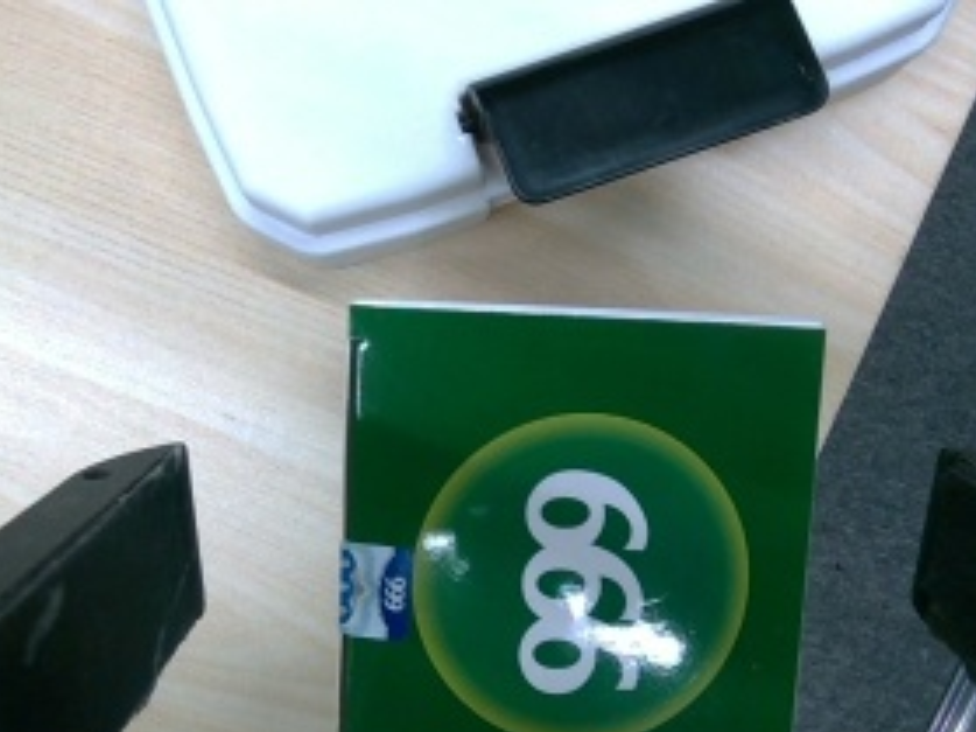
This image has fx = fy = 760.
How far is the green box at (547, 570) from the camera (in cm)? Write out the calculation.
Real size ≈ 7.3 cm
Endpoints: (344, 565), (802, 577)
Apparent size = sqrt((802 - 344)^2 + (577 - 565)^2) = 458 px
Distance from the camera = focal length * real size / apparent size = 760 * 7.3 / 458 = 12.1 cm
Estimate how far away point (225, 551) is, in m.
0.194
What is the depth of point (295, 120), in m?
0.159
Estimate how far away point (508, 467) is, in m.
0.118
